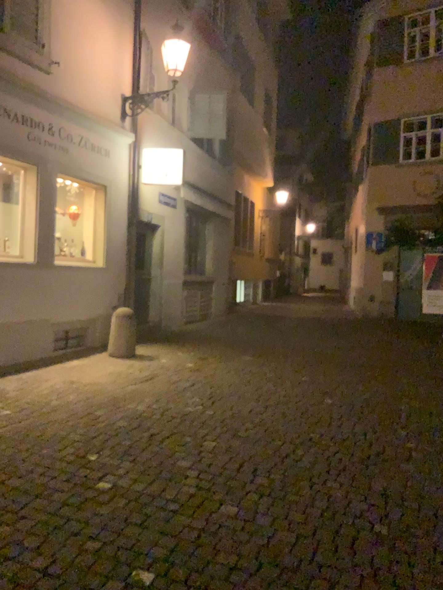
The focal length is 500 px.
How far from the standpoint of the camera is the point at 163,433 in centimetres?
410

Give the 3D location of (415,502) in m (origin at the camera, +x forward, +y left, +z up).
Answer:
(3.27, -1.28, -1.41)

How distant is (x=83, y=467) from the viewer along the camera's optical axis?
3369mm

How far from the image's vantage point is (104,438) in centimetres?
390

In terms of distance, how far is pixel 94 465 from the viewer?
134 inches

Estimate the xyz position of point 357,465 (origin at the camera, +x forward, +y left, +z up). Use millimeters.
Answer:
(3736, -1032, -1335)

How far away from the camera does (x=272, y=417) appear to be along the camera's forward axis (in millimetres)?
4723

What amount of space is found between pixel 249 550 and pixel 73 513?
1007 millimetres

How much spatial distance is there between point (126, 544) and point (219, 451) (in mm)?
1353

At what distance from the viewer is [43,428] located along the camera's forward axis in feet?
13.1

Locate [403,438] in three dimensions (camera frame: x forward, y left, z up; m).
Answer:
(4.41, -1.63, -1.33)

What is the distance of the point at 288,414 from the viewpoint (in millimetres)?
4820

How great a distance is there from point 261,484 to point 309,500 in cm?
34

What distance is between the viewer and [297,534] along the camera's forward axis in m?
2.75

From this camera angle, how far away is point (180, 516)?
285 centimetres
